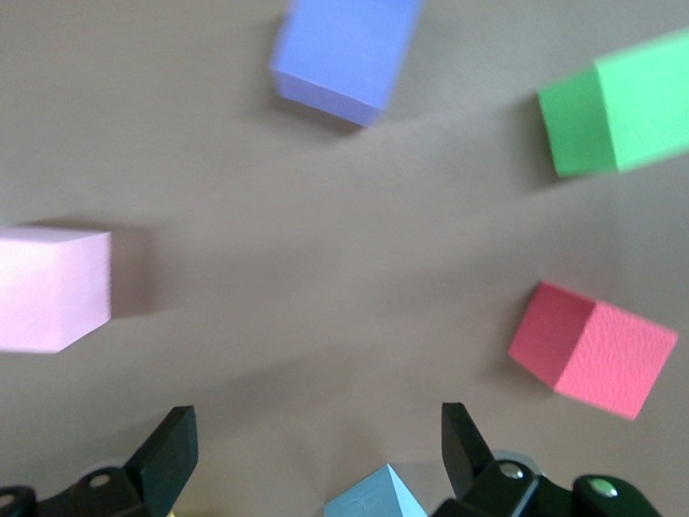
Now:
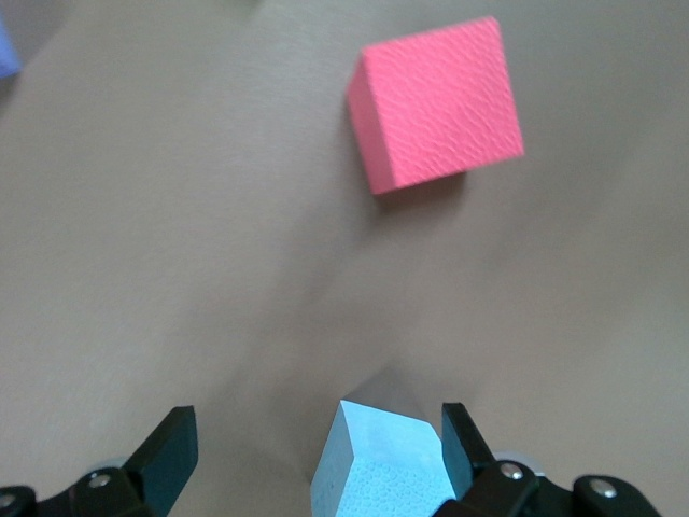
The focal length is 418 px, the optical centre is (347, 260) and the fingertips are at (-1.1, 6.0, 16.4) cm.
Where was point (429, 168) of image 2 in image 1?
[578, 392]
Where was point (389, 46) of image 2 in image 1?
[612, 311]
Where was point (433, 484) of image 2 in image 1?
out of view
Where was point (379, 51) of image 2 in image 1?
[605, 310]
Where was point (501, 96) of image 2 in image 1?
[647, 379]
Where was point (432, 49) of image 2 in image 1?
[632, 328]
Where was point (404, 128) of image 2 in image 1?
[583, 360]
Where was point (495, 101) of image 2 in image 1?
[642, 380]
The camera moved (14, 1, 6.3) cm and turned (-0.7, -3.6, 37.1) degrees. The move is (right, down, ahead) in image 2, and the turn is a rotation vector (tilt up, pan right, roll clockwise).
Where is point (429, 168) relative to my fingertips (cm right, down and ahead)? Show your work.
Match in image 1: (578, 392)
Lens distortion: small
Without the rotation = (578, 392) rotated by (0.7, 3.6, -37.1) degrees = (645, 211)
Parallax in x = 645 - 429 = 216 px
Pixels from centre = 645 - 347 = 298 px
Depth = (focal length · move right - pixels from centre · move ahead) / parallax = (418 · 14 - 298 · 6.3) / 216 = (5852 - 1877.4) / 216 = 3974.6 / 216 = 18.4 cm
Right of the camera = (x - centre x) · depth / focal length = (429 - 347) · 18.4 / 418 = 3.6 cm
Down from the camera = (y - centre y) · depth / focal length = (168 - 260) · 18.4 / 418 = -4.0 cm
Offset = (right, down, depth) - fingertips = (3.6, -4.0, 18.4) - (-1.1, 6.0, 16.4) = (4.7, -10.0, 2.0) cm
Between the fingers? no
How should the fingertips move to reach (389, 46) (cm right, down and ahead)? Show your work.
Match in image 1: (612, 311)
Lens distortion: small
Without the rotation = (612, 311) rotated by (0.7, 3.6, -37.1) degrees = (623, 122)
Parallax in x = 623 - 389 = 234 px
Pixels from centre = 623 - 347 = 276 px
Depth = (focal length · move right - pixels from centre · move ahead) / parallax = (418 · 14 - 276 · 6.3) / 234 = (5852 - 1738.8) / 234 = 4113.2 / 234 = 17.6 cm
Right of the camera = (x - centre x) · depth / focal length = (389 - 347) · 17.6 / 418 = 1.8 cm
Down from the camera = (y - centre y) · depth / focal length = (46 - 260) · 17.6 / 418 = -9.0 cm
Offset = (right, down, depth) - fingertips = (1.8, -9.0, 17.6) - (-1.1, 6.0, 16.4) = (2.9, -15.0, 1.2) cm
Between the fingers? no
